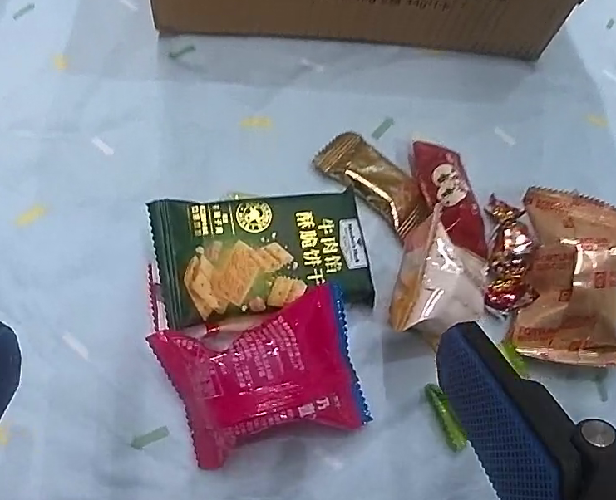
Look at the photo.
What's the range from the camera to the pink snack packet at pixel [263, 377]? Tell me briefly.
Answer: Estimated at 175 millimeters.
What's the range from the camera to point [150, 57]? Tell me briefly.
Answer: Estimated at 247 millimeters.
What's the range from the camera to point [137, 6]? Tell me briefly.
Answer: Estimated at 259 millimeters.
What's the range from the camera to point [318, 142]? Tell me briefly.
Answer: Estimated at 242 millimeters.
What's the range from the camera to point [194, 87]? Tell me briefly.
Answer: Estimated at 244 millimeters.
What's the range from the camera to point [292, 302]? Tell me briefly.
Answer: Estimated at 194 millimeters.
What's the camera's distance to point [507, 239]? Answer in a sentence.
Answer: It's 219 millimeters away.
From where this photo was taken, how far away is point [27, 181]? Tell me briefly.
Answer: 215 millimeters.
